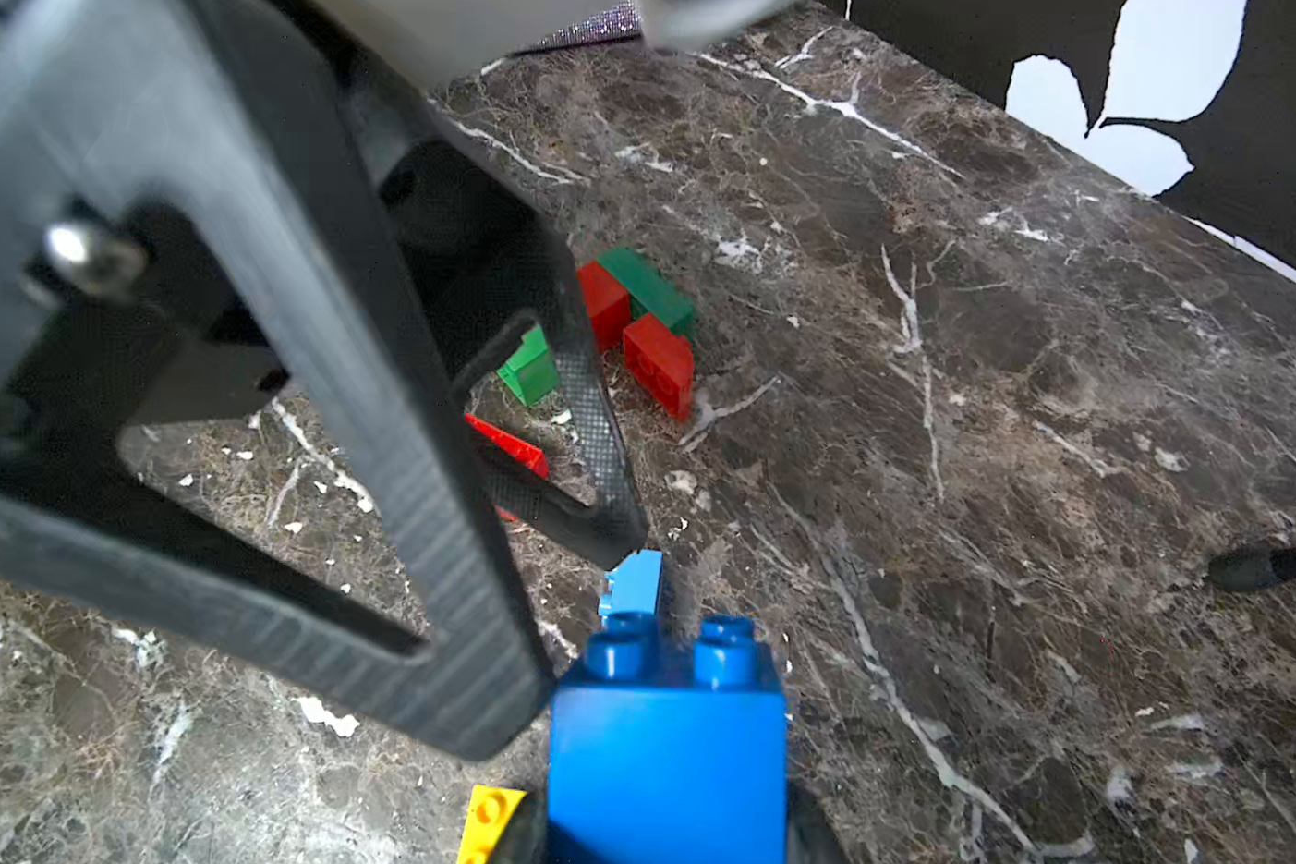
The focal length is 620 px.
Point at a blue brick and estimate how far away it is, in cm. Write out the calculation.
Location: (666, 786)
Edges: (548, 807), (785, 807)
Size in the image = 785 - 548 = 237 px
Physical size ≈ 3.0 cm
Distance = focal length * physical size / size in the image = 620 * 3.0 / 237 = 7.8 cm
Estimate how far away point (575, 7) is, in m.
0.107
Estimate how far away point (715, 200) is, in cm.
42.3
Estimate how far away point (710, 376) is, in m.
0.358
